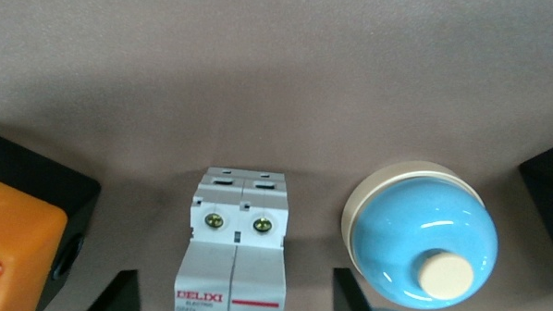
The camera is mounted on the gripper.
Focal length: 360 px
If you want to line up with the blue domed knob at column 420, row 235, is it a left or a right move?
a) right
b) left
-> a) right
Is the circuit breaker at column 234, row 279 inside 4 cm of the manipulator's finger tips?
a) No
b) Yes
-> a) No
